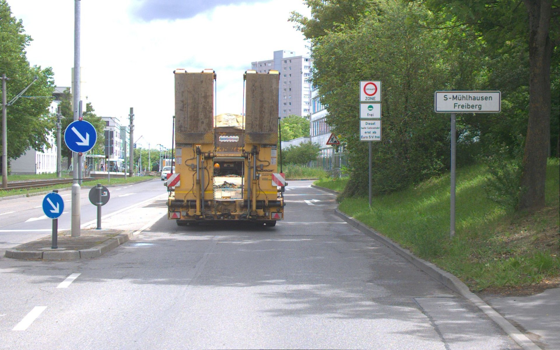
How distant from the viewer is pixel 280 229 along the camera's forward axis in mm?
22287

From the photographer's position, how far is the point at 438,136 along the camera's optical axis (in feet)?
104

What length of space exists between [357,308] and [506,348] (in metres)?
2.49

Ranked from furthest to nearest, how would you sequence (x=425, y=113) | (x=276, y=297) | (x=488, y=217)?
(x=425, y=113) > (x=488, y=217) > (x=276, y=297)

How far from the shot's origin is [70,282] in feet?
40.5

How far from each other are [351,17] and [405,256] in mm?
19722

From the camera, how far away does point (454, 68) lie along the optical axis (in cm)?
3424

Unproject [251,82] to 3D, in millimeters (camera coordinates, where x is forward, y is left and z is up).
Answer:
(21214, 568, 1867)

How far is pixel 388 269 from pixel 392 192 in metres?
18.7

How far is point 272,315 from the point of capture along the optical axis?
9794mm

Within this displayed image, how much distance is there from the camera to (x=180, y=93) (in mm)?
20822

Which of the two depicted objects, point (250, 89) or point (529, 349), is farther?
point (250, 89)

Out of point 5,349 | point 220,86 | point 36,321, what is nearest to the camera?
point 5,349

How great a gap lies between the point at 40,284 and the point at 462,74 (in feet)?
73.1

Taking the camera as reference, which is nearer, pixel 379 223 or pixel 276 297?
pixel 276 297

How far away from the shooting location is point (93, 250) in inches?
605

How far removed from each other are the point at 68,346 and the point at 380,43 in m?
26.0

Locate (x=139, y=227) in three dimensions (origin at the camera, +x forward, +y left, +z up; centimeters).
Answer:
(2251, 311, -124)

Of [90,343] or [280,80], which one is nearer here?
[90,343]

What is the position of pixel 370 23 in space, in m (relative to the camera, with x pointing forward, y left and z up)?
(32.53, -3.01, 4.79)

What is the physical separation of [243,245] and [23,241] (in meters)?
4.04

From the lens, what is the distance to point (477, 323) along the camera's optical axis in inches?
375

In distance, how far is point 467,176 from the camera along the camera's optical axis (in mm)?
30731
